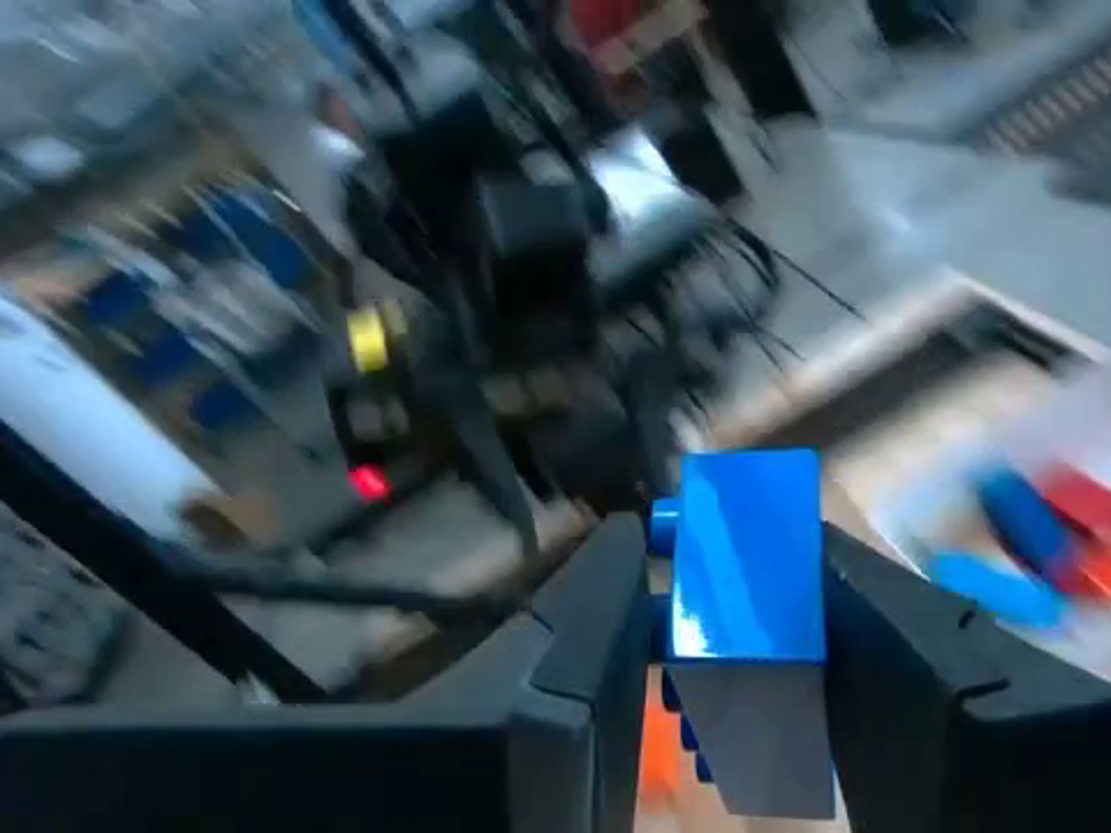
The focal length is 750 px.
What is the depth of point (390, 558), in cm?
95.3
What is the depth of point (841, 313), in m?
2.631
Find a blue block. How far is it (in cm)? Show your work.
Position in the image: (748, 531)
Edge pixels: (674, 556), (820, 556)
Apparent span = 820 - 674 = 146 px
Actual span: about 1.9 cm
Distance = focal length * actual span / apparent span = 750 * 1.9 / 146 = 9.8 cm
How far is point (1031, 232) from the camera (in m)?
2.451
